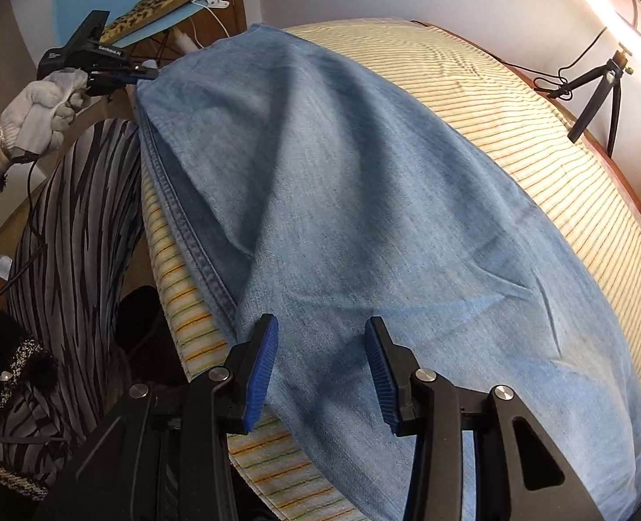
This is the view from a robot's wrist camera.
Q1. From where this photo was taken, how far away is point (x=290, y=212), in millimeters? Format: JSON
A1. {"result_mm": 160}

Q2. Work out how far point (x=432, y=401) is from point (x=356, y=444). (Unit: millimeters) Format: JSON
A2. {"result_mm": 63}

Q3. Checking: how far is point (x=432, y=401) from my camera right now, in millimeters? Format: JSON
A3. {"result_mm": 65}

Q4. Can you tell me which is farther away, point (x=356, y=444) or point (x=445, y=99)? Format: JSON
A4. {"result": "point (x=445, y=99)"}

